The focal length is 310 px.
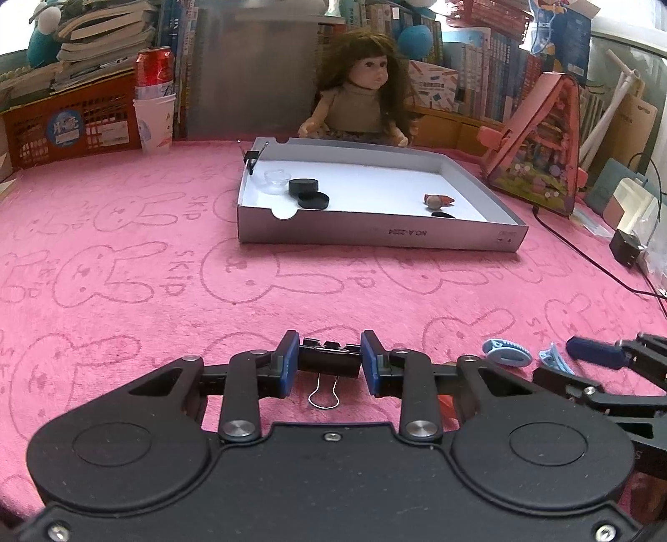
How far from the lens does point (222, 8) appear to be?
0.40m

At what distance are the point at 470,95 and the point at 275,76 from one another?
417 mm

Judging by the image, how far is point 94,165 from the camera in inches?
15.66

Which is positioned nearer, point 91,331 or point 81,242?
point 91,331

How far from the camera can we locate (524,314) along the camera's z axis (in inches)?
9.16

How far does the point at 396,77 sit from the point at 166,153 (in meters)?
0.41

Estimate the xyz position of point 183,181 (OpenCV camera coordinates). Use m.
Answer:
(-0.188, -0.102, 0.353)

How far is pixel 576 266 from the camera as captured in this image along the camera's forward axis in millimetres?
317

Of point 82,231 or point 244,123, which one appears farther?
point 244,123

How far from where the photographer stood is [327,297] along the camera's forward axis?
8.75 inches

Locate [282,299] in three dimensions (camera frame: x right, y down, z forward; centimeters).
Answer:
(-3.5, 2.6, 21.5)

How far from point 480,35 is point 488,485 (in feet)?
2.50

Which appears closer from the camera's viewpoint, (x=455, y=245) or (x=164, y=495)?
(x=164, y=495)

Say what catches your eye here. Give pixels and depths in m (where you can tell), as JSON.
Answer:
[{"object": "pink triangular toy", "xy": [542, 154], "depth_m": 0.429}, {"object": "black binder clip", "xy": [329, 362], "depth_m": 0.138}, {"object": "crayon", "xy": [438, 201], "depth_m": 0.363}, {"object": "doll", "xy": [367, 96], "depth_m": 0.464}, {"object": "black cable", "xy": [584, 259]}, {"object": "clear cup", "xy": [277, 178]}]

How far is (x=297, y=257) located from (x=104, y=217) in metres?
0.22

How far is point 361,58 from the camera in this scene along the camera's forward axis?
0.41m

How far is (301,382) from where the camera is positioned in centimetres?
16.5

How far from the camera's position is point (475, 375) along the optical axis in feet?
0.27
